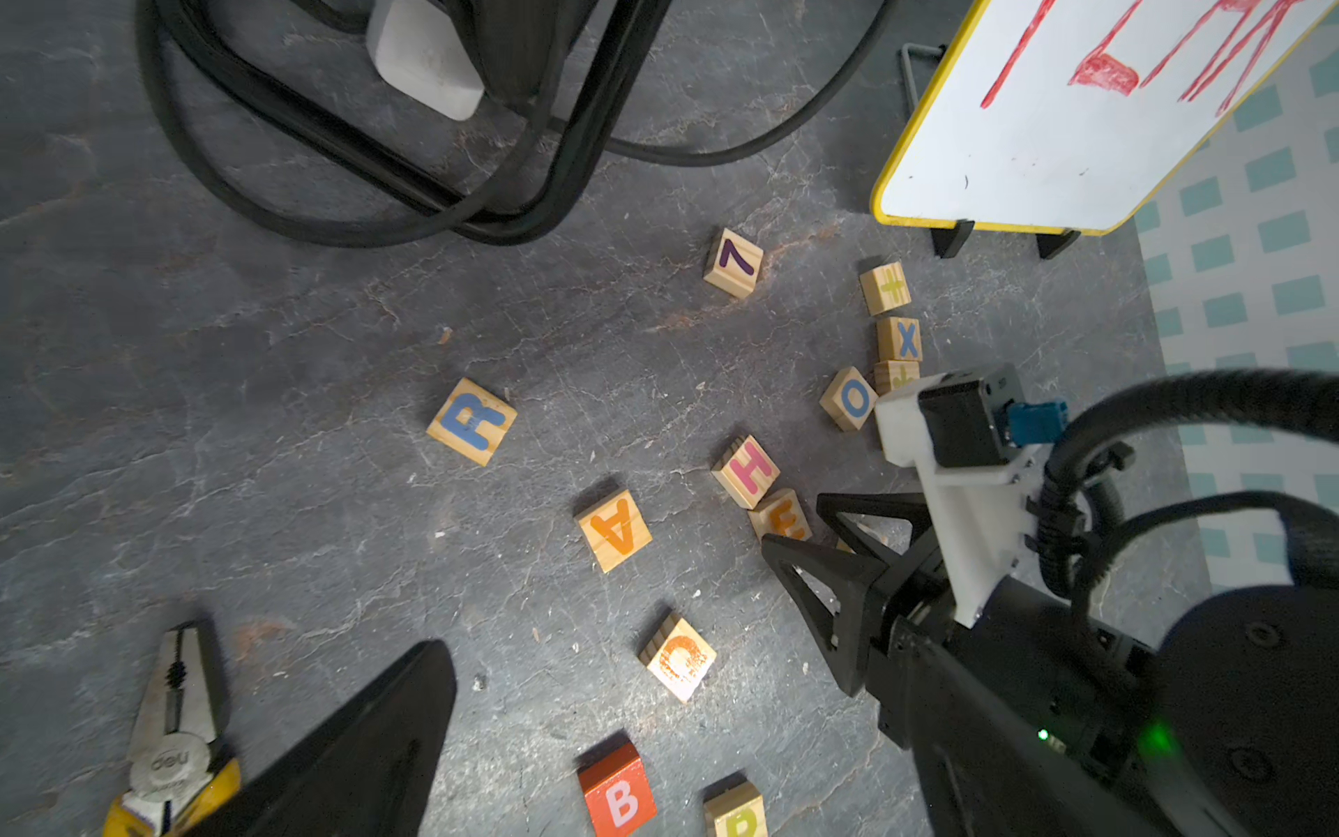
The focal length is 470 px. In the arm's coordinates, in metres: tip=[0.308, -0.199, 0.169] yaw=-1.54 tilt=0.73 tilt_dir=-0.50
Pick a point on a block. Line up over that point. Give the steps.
Block: at (471, 423)
Where the gripper would land: (546, 557)
Gap right in the picture ≈ -0.039 m
Gap up in the picture ≈ 0.061 m
Picture right, in the arm's axes = (cos(yaw), sin(yaw)) = (cos(-1.54), sin(-1.54)) = (0.031, -1.000)
Picture up, in the arm's axes = (-sin(yaw), cos(yaw)) = (1.000, 0.031)
Move = gap right · picture right + gap up · picture up = -0.039 · (0.031, -1.000) + 0.061 · (1.000, 0.031) = (0.060, 0.041) m
New position = tip + move = (0.308, -0.199) + (0.060, 0.041) = (0.368, -0.158) m
Length of the move = √(0.060² + 0.041²) = 0.073 m
Already lined up (within 0.02 m)? 0.073 ≥ 0.02, so no
